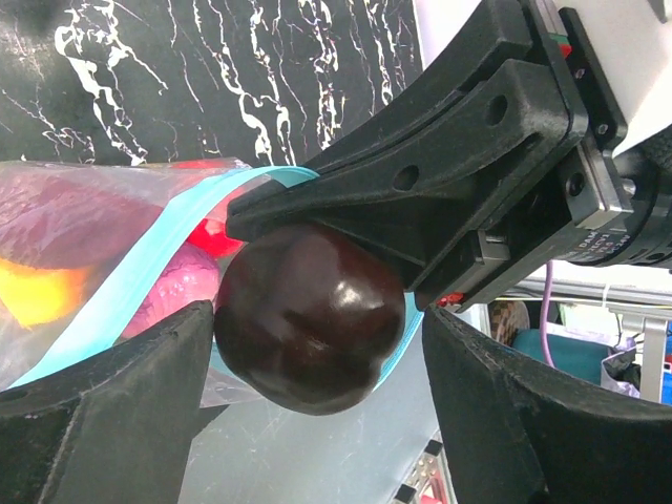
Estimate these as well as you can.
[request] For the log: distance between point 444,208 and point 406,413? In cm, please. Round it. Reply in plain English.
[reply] Point 444,208 and point 406,413 sit about 69cm from each other.
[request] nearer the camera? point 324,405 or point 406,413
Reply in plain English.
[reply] Point 324,405 and point 406,413 differ in depth, and the closer of them is point 324,405.
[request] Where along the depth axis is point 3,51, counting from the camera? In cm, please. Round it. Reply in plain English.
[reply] The camera sees point 3,51 at a depth of 30cm.
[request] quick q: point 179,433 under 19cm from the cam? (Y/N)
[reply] Y
